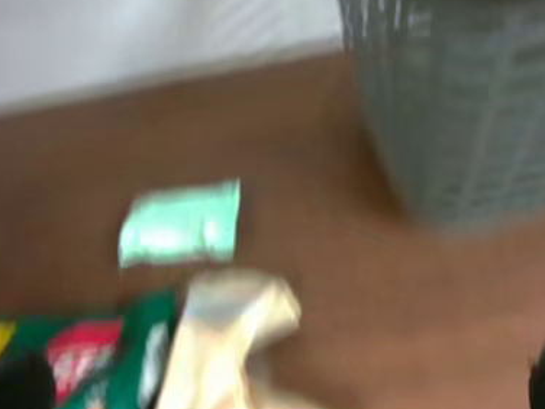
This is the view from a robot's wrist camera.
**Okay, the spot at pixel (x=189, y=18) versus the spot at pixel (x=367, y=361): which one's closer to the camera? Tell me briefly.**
The spot at pixel (x=367, y=361).

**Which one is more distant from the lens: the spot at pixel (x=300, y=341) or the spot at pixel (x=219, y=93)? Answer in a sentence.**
The spot at pixel (x=219, y=93) is the farther one.

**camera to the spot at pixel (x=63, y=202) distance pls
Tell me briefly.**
54.8 cm, roughly.

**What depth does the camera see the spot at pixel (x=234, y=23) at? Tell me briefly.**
Roughly 61.1 cm from the viewpoint.

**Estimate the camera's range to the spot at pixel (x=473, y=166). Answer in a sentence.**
The spot at pixel (x=473, y=166) sits about 32.9 cm away.

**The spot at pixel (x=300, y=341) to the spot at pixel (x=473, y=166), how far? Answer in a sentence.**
My estimate is 19.9 cm.

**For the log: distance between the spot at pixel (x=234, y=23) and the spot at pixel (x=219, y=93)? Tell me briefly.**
Close to 9.0 cm.

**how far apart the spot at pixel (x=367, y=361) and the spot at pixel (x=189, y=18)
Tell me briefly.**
Roughly 46.4 cm in a straight line.

